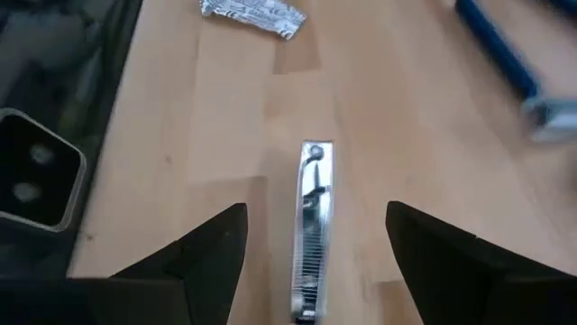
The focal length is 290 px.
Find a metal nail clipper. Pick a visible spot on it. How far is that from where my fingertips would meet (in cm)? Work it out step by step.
Where the fingertips would meet: pixel (322, 212), depth ≈ 10.9 cm
Metal nail clipper: pixel (311, 225), depth ≈ 12.8 cm
Forward = object depth - fingertip depth = 12.8 - 10.9 = 1.9 cm
Right of the fingertips ≈ -0.3 cm
Down from the fingertips ≈ 0.9 cm
Total distance = sqrt(forward^2 + right^2 + down^2) = sqrt(1.9^2 + (-0.3)^2 + 0.9^2) = 2.1 cm
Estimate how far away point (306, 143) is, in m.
0.141
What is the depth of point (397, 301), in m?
0.118
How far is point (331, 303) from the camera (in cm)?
12.0
